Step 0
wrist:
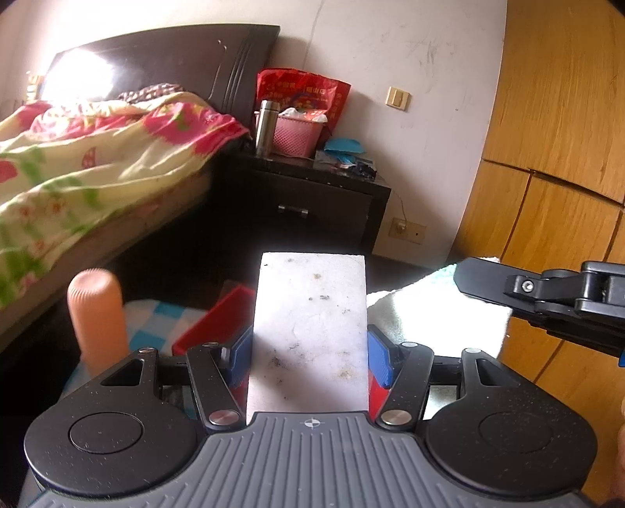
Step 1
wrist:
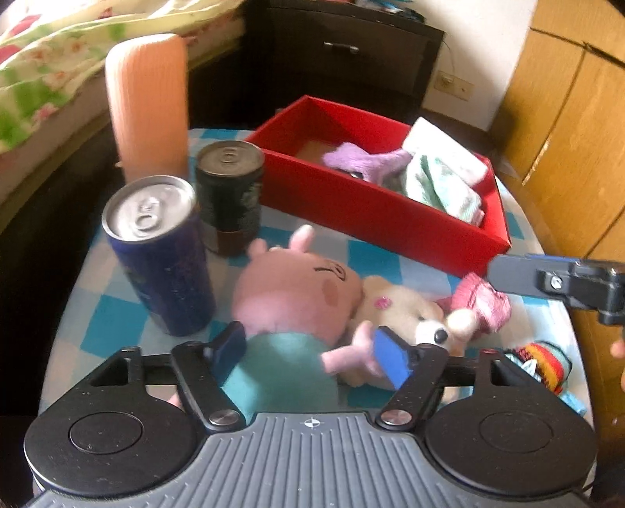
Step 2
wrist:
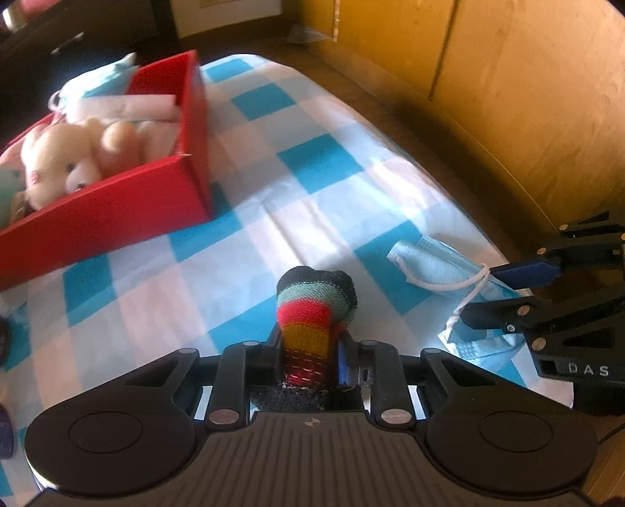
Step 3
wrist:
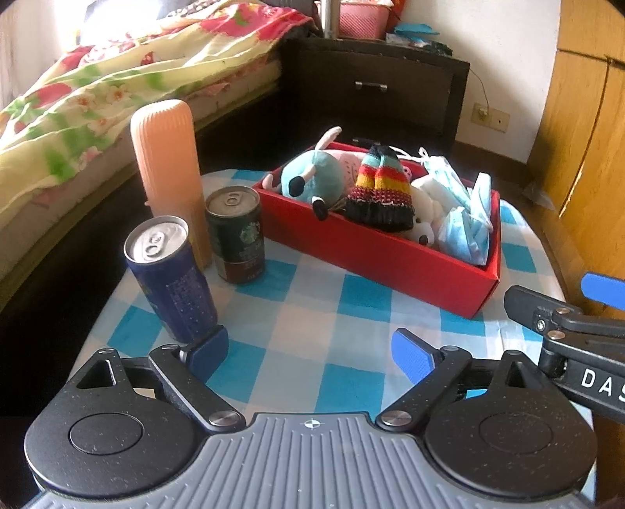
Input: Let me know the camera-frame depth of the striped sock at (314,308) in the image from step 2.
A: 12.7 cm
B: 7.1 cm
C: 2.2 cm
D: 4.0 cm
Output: A
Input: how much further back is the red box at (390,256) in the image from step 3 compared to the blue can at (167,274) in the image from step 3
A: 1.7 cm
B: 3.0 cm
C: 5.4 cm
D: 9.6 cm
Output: D
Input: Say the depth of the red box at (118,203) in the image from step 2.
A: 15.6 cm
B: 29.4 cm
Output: A
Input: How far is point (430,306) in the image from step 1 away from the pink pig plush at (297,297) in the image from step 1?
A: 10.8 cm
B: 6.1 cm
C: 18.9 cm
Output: A
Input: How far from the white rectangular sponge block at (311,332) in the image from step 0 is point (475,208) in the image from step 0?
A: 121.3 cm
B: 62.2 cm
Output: A
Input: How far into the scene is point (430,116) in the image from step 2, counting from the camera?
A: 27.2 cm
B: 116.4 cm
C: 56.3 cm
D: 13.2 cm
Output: C
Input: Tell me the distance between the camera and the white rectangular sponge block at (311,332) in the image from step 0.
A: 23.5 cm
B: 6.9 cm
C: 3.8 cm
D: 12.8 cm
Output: D
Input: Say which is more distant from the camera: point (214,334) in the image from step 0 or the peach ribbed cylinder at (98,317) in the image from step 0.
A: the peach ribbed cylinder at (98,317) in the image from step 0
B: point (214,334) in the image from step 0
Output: B
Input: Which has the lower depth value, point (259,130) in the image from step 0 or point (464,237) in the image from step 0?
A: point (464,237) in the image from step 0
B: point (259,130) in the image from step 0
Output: B
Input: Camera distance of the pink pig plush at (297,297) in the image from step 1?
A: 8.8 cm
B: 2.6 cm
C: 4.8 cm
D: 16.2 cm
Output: D
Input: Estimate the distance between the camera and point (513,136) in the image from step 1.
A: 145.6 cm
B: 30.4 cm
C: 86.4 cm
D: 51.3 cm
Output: C
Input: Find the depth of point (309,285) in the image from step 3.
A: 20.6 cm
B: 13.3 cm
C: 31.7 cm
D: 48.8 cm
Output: C
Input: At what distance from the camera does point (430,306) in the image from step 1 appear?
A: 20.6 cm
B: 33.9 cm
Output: A
